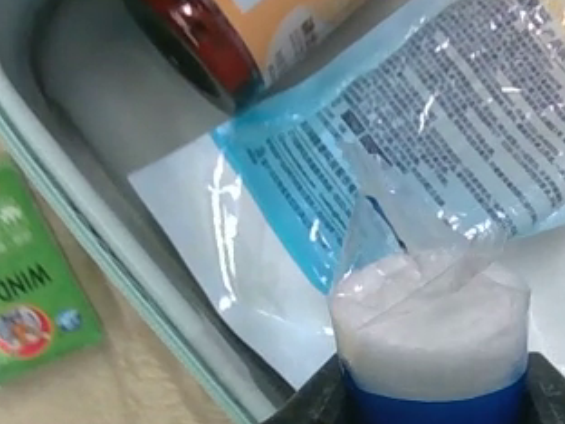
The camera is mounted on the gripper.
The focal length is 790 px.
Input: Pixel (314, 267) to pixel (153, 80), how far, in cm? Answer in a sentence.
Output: The segment joining pixel (314, 267) and pixel (153, 80) has a length of 7.7 centimetres.
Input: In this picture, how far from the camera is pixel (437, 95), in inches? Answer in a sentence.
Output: The z-distance from the camera to pixel (437, 95) is 8.6 inches.
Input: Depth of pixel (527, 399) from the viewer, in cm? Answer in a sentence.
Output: Relative to the camera, pixel (527, 399) sits at a depth of 12.0 centimetres.
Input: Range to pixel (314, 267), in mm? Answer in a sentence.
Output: The range from the camera to pixel (314, 267) is 219 millimetres.
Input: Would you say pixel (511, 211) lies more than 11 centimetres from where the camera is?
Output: Yes
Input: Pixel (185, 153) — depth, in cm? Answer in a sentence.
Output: Looking through the camera, pixel (185, 153) is about 23.3 centimetres away.
